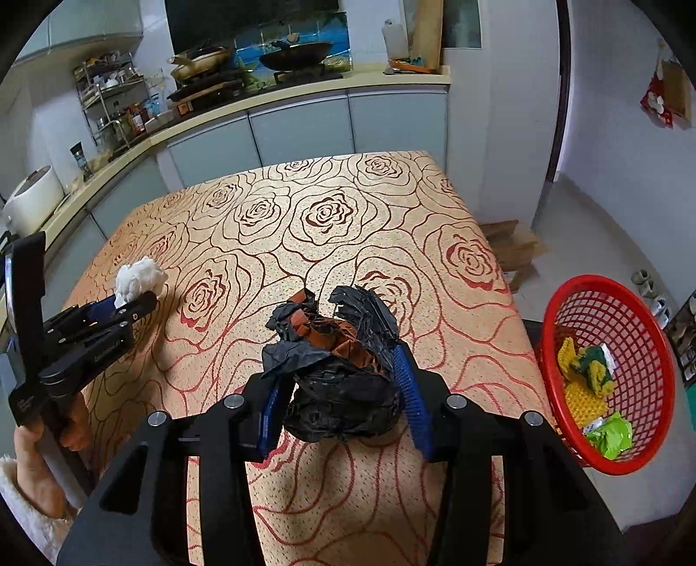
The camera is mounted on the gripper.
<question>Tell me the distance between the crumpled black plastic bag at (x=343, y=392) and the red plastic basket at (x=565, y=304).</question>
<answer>Approx. 256 mm.</answer>
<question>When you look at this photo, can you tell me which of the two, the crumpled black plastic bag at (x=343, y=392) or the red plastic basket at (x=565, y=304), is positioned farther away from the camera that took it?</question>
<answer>The red plastic basket.</answer>
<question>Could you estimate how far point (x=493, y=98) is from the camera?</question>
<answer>Approx. 556 mm.</answer>
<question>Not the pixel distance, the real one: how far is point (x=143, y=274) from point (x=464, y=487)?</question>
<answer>Approx. 257 mm.</answer>
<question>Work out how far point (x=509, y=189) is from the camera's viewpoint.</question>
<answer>Approx. 802 mm.</answer>
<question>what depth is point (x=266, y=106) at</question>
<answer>Approx. 766 mm.</answer>
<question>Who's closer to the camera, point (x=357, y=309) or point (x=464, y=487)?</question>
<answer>Point (x=464, y=487).</answer>
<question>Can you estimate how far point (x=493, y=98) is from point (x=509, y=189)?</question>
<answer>Approx. 356 mm.</answer>
